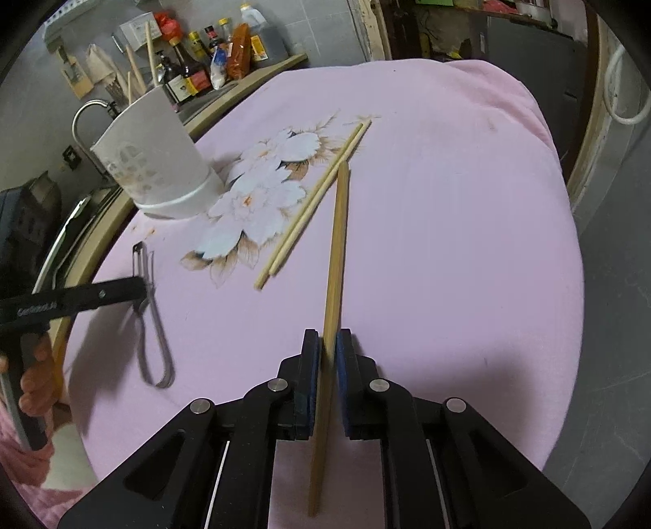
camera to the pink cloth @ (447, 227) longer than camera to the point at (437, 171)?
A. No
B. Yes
A.
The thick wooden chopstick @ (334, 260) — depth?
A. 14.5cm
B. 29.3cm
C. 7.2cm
A.
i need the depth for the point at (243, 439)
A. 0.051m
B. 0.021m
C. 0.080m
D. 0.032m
A.
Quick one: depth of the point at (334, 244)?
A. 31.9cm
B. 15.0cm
B.
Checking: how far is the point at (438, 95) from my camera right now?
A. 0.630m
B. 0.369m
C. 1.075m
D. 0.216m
D.
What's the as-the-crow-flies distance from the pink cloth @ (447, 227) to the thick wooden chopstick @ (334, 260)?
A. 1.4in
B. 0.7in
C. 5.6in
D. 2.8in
D.
